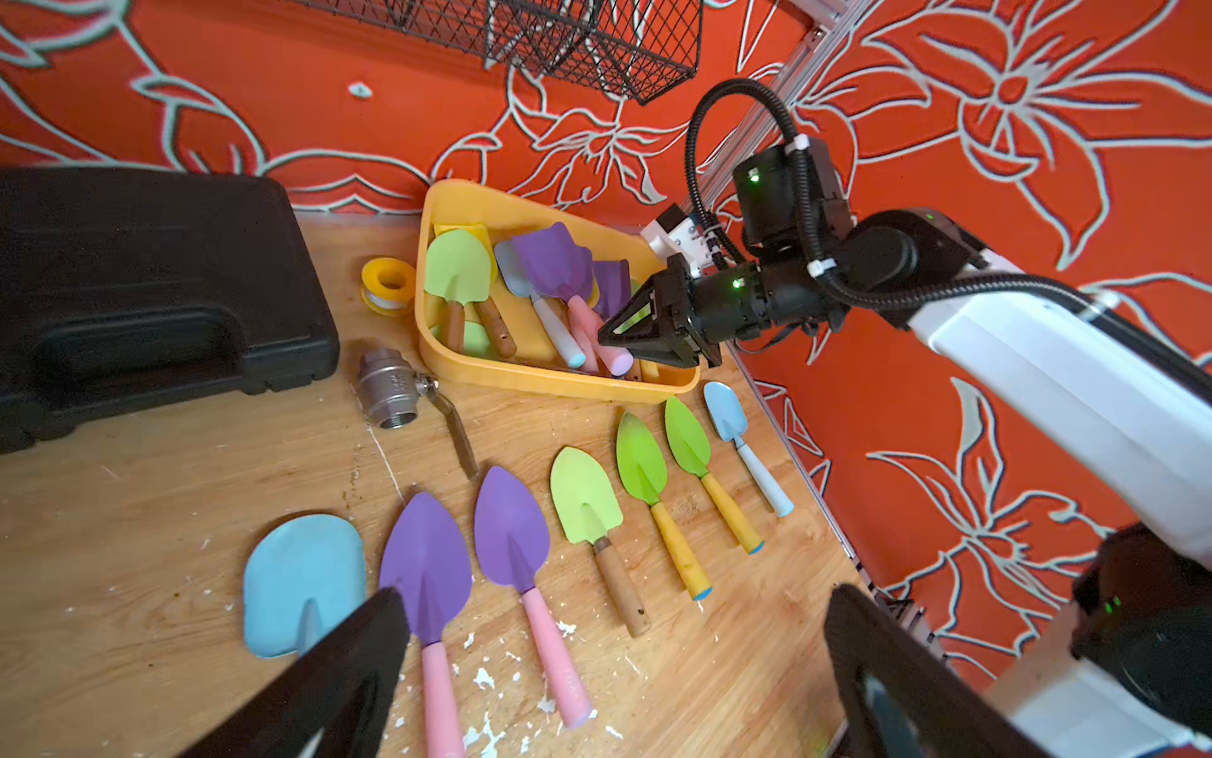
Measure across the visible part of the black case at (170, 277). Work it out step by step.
Physical span ~ 19.1 cm
Endpoints: (170, 172), (170, 403)
Span in the image = 403 - 172 = 231 px
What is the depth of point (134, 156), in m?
0.382
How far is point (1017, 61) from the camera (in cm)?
48.7
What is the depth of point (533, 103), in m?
0.525
